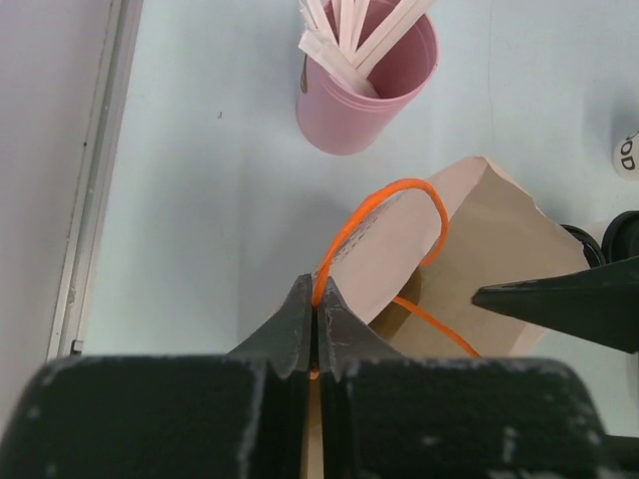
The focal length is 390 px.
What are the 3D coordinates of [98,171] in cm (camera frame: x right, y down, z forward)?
(-24.6, -7.7, 43.3)

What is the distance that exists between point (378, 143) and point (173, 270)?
0.915 feet

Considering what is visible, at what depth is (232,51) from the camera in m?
0.452

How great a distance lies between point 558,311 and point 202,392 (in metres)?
0.185

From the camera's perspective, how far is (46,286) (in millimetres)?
430

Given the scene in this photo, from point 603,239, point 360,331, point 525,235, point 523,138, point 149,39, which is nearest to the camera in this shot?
point 360,331

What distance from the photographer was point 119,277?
1.359ft

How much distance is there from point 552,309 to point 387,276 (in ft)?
0.249

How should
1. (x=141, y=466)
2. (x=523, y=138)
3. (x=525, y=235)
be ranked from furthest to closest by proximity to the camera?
(x=523, y=138) → (x=525, y=235) → (x=141, y=466)

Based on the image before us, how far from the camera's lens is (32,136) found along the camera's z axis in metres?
0.372

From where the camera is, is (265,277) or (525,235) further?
(265,277)

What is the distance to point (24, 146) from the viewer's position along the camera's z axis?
1.191 ft

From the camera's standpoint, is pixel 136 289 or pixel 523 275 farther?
pixel 136 289

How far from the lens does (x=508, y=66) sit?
503 millimetres

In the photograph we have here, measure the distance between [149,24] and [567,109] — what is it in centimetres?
53.6

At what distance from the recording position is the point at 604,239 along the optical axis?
1.261 ft

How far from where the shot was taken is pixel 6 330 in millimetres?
378

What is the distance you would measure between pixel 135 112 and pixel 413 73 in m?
0.302

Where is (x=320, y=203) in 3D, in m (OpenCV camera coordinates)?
(0.001, -0.043, 0.453)

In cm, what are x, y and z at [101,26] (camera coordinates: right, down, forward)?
(-26.0, -25.5, 46.1)

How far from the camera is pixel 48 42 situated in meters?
0.374

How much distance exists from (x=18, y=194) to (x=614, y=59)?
0.741 m

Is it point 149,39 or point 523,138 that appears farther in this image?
point 523,138
